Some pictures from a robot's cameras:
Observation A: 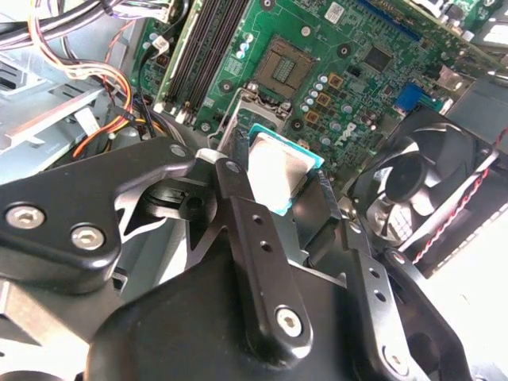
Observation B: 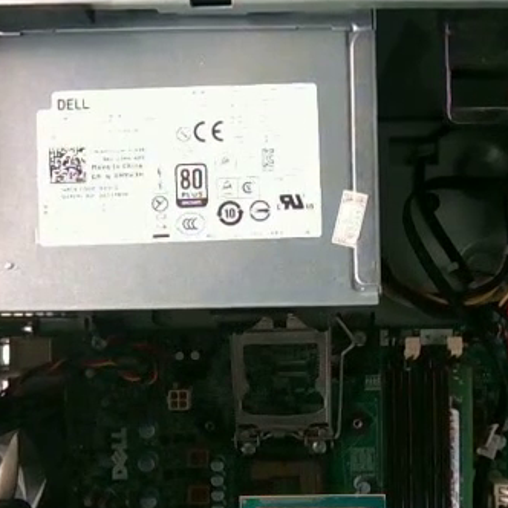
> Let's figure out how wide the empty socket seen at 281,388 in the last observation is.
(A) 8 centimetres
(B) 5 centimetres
(B)
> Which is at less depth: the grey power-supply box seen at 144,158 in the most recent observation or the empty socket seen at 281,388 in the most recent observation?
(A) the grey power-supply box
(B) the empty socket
(A)
